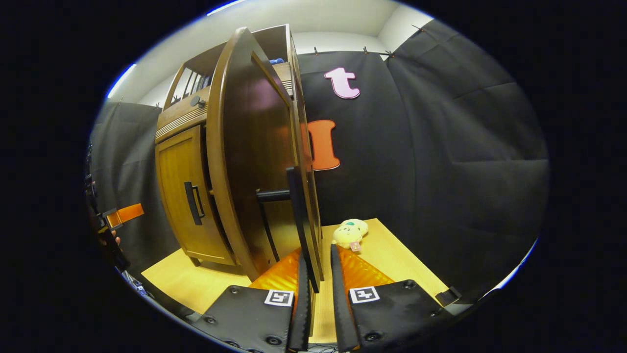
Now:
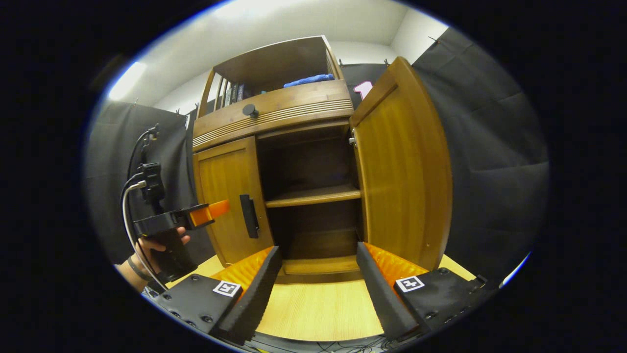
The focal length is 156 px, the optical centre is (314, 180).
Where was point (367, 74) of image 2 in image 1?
[342, 62]
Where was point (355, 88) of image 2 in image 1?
[326, 74]
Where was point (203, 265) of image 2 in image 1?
[172, 254]
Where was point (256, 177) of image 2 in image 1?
[200, 165]
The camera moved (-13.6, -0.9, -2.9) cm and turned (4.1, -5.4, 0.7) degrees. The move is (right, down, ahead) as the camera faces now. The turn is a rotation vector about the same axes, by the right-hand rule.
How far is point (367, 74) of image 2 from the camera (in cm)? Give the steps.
Same point in image 1: (342, 62)
Lens distortion: too large to triangulate
Depth by eye ≈ 89.9 cm
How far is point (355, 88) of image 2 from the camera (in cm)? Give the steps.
Same point in image 1: (326, 74)
Lens distortion: too large to triangulate
Depth by eye ≈ 91.5 cm
